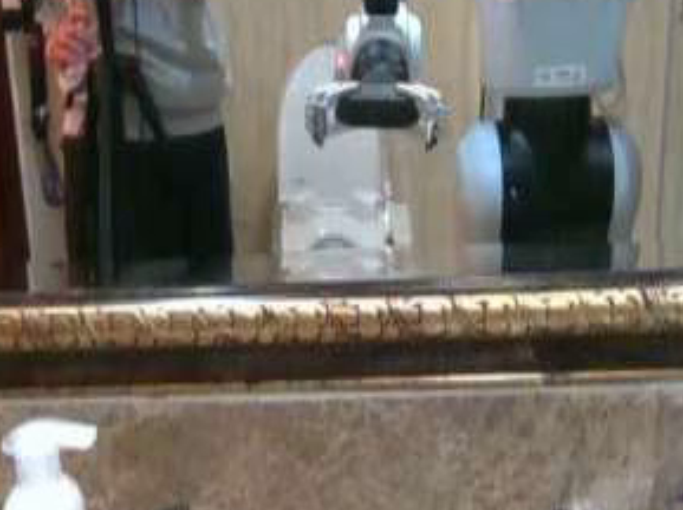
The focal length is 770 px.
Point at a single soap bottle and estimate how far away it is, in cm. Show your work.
Location: (46, 497)
Endpoints: (9, 491), (84, 493)
Apparent size = √((84 - 9)² + (493 - 491)²) = 75 px
Real size ≈ 3.2 cm
Depth = focal length · real size / apparent size = 770 · 3.2 / 75 = 32.9 cm
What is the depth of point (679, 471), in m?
0.41
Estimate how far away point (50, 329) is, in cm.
40.1
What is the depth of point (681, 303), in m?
0.39
